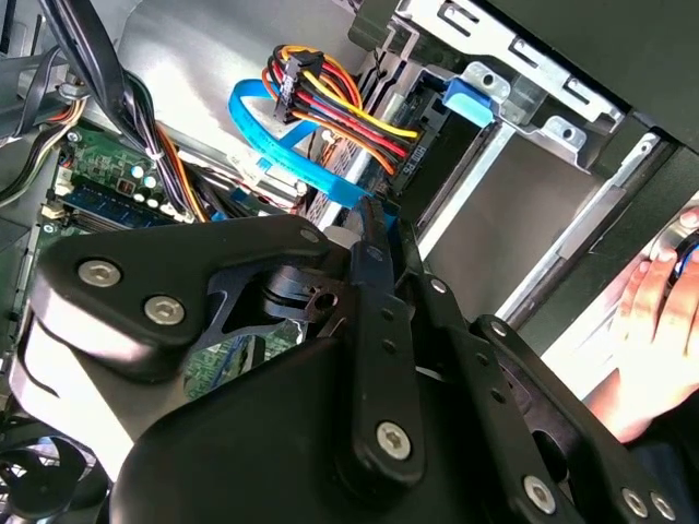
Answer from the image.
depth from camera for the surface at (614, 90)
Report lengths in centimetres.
12.9cm
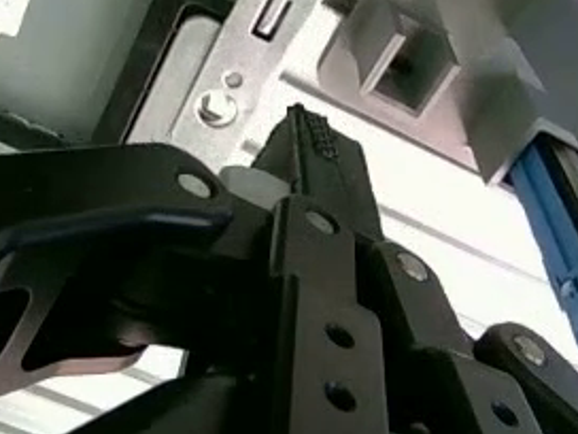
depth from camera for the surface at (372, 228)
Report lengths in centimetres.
13.7cm
